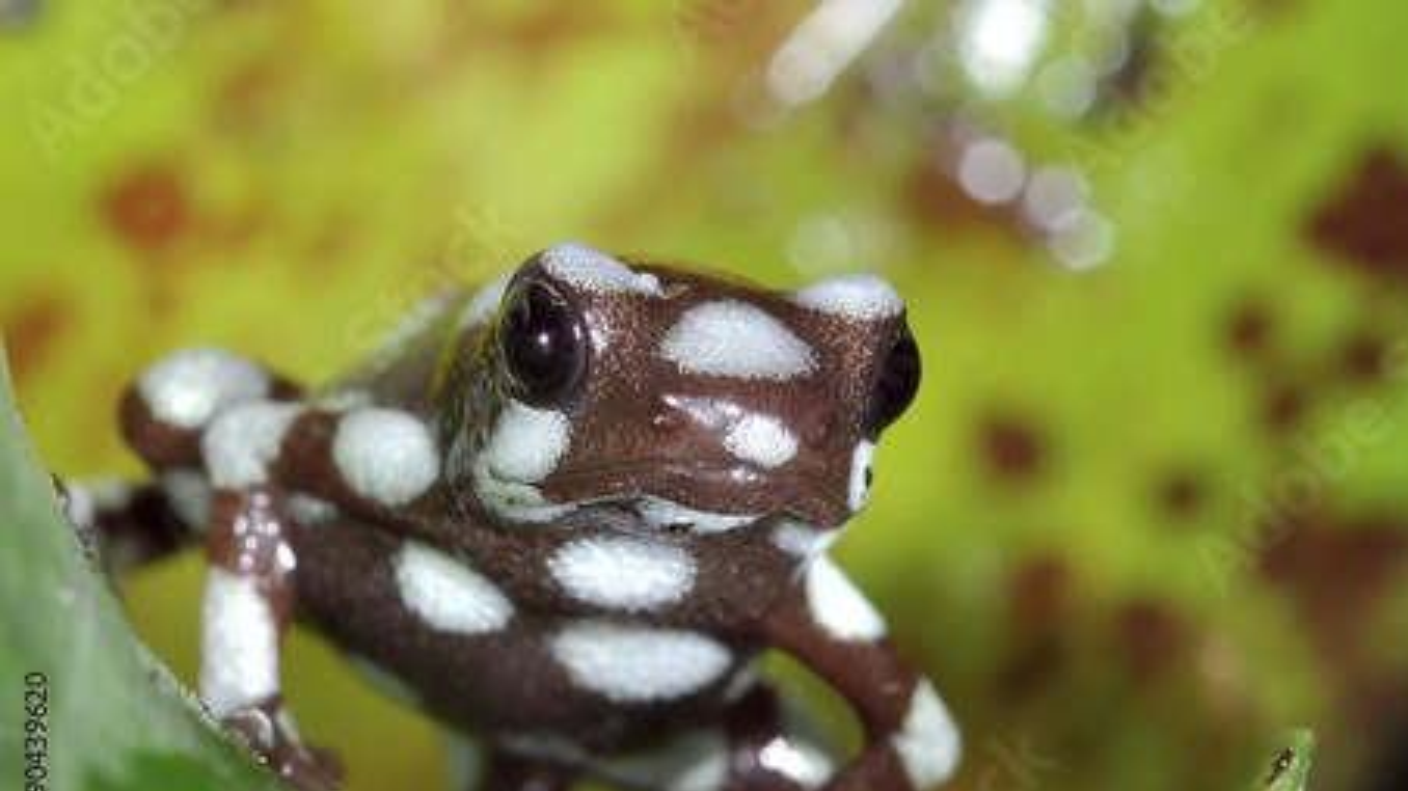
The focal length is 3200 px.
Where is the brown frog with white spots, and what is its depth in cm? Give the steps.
Location: (568, 555)
Edge pixels: (132, 443), (942, 705)
Span in pixels = √((942 - 132)² + (705 - 443)²) = 851 px
True span ≈ 1.5 cm
Distance = focal length × true span / span in pixels = 3200 × 1.5 / 851 = 5.6 cm
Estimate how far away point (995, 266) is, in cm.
7.0
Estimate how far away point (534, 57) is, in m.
0.07
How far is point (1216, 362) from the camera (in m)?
0.07
